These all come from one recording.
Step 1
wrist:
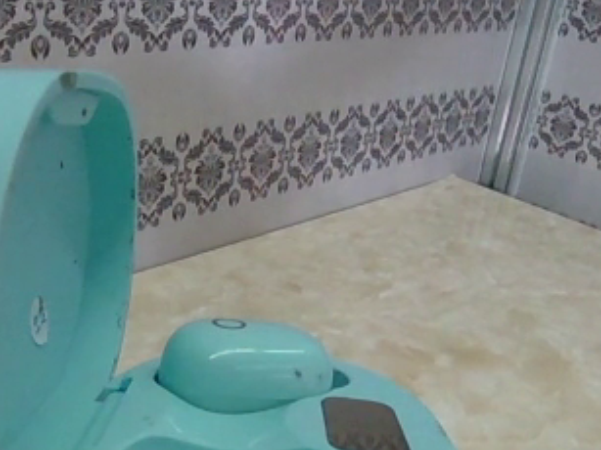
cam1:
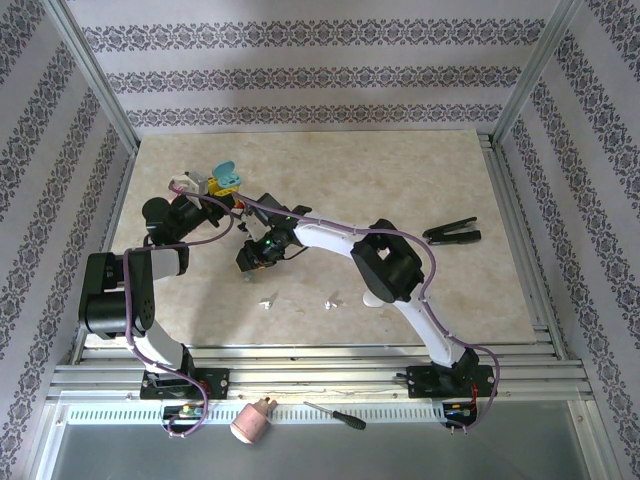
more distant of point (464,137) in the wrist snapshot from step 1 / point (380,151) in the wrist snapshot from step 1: Point (464,137) in the wrist snapshot from step 1.
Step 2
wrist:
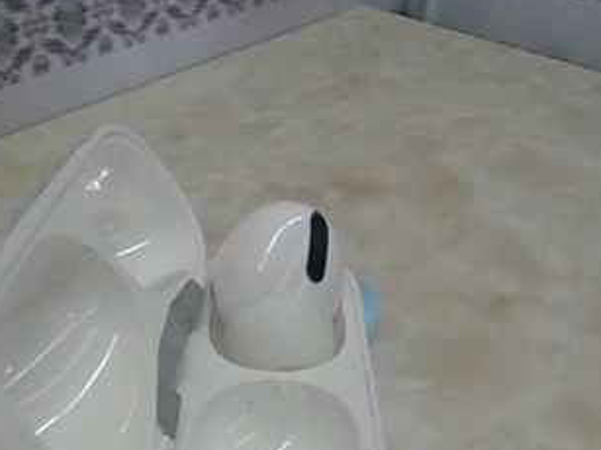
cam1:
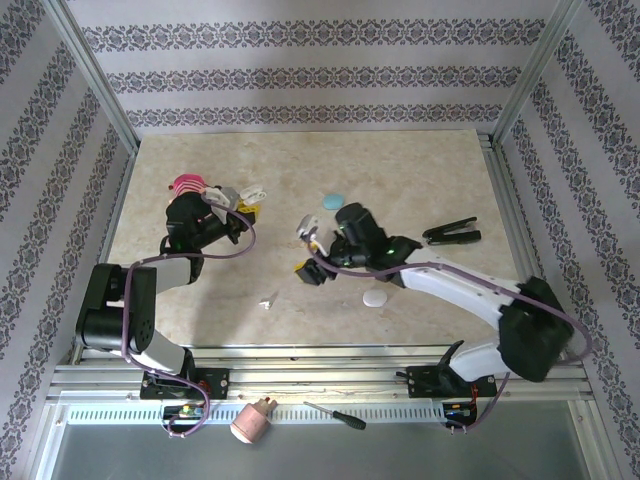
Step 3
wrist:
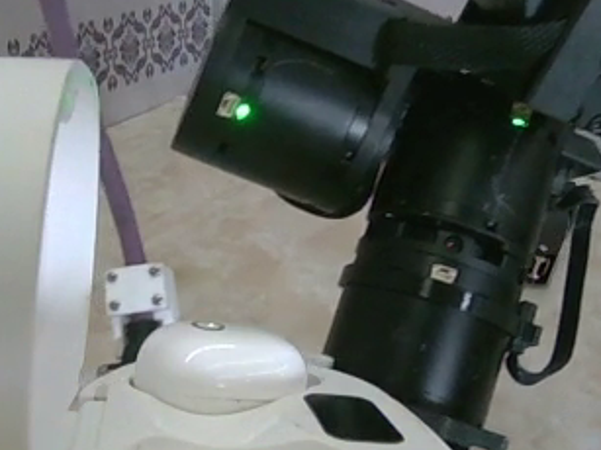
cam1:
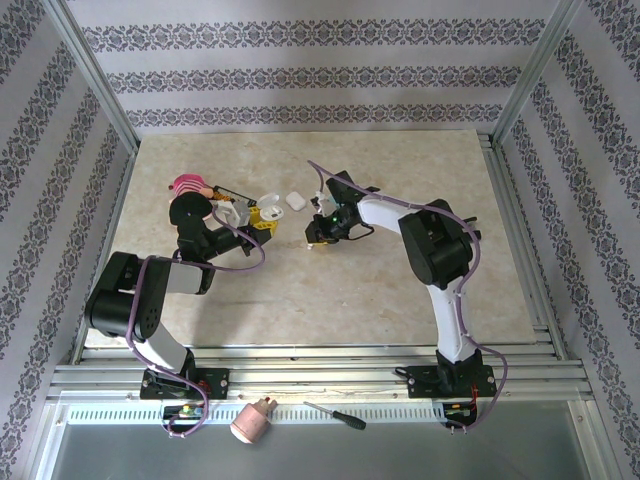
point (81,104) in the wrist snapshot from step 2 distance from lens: 57.8 cm.
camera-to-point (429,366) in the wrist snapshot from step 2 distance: 36.7 cm.
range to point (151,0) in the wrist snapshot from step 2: 59.9 cm.
